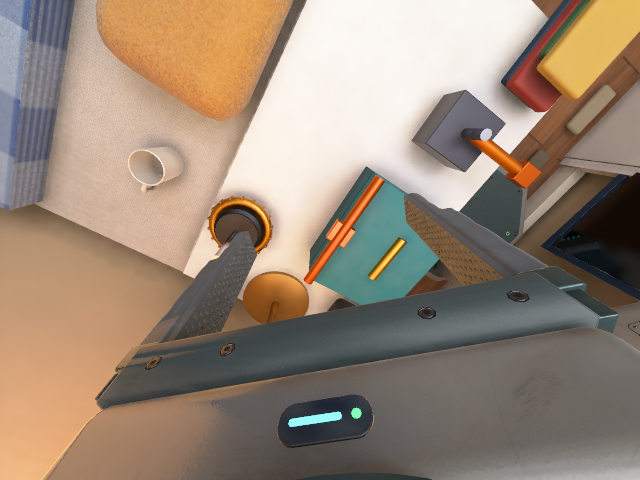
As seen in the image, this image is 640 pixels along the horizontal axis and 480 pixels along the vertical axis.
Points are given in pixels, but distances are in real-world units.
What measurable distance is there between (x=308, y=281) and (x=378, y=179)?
231 mm

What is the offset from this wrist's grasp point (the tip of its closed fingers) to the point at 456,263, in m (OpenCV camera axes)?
(0.064, 0.023, -0.080)

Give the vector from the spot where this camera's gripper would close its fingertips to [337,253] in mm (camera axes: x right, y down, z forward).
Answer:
(29, 38, 280)

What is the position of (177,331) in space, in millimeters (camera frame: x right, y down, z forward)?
(-61, 39, 107)

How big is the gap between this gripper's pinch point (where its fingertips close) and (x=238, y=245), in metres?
0.071

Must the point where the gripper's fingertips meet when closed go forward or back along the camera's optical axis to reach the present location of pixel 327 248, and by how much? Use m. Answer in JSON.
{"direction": "forward", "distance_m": 0.257}

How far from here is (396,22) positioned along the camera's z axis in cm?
44.3

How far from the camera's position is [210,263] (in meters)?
0.164

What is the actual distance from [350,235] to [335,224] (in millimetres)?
35

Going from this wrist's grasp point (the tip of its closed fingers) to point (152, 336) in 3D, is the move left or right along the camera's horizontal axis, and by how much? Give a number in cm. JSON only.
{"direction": "left", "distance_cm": 7.7}

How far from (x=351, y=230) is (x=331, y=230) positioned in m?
0.036

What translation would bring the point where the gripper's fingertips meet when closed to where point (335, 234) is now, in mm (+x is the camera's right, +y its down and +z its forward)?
(23, 1, 248)

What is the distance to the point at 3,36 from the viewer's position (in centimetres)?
44.8

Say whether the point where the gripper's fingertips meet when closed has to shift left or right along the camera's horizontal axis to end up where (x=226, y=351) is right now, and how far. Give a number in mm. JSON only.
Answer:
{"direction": "left", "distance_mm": 33}

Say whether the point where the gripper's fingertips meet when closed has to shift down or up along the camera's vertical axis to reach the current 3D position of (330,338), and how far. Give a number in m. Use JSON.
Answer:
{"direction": "down", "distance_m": 0.038}

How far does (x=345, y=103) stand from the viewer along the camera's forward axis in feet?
1.625

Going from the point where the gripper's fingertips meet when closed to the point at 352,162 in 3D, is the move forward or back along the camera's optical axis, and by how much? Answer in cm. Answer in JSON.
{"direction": "forward", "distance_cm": 33.4}

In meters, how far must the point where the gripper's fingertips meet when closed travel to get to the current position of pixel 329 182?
0.372

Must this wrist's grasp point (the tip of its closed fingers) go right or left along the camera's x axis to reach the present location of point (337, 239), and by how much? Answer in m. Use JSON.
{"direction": "right", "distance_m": 0.026}

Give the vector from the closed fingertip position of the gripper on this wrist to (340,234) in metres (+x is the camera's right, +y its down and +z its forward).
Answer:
(0.031, 0.001, 0.243)
